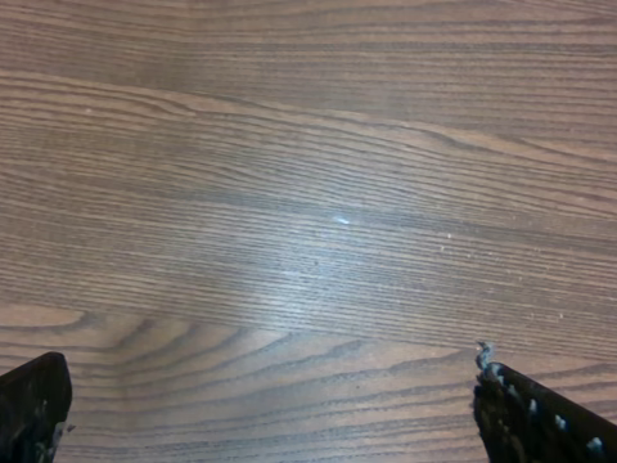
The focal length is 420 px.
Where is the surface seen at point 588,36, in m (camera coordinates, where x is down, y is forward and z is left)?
(-0.163, 0.363, -0.233)

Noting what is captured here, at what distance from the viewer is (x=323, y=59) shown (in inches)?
12.63

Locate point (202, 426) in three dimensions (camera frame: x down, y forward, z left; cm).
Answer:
(12.3, 25.9, 6.7)

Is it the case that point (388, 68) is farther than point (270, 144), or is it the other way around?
point (388, 68)

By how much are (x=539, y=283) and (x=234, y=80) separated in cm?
26.8

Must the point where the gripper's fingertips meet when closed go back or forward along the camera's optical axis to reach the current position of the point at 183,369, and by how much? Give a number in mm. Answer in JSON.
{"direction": "forward", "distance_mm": 168}

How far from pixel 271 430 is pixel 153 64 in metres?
0.27

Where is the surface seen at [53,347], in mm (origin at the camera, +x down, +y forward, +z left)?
(74, 252, 162)

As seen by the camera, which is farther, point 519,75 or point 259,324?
point 519,75

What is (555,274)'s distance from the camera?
12.50 inches

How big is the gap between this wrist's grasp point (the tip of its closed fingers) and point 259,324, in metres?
0.18

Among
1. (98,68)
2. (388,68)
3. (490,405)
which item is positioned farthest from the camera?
(388,68)

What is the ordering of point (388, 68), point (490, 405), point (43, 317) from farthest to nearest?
1. point (388, 68)
2. point (43, 317)
3. point (490, 405)

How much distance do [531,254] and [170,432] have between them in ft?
0.92

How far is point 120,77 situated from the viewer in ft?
0.96

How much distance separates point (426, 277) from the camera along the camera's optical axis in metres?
0.30

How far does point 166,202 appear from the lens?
28.1 centimetres

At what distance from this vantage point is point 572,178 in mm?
335

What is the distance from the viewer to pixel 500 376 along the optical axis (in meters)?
0.09

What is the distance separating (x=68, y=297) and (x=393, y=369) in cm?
22.0

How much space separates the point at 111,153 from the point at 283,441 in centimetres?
22.5

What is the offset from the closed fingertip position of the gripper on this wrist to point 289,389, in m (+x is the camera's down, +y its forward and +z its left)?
(0.069, 0.177, 0.005)

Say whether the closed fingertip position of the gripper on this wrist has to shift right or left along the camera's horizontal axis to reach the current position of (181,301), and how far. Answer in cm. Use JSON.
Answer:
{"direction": "left", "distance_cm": 7.6}

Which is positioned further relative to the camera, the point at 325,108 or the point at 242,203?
the point at 325,108

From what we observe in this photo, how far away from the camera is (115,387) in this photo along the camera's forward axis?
0.25 meters

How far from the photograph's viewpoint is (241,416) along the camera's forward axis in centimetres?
26.4

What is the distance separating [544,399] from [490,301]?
0.803 feet
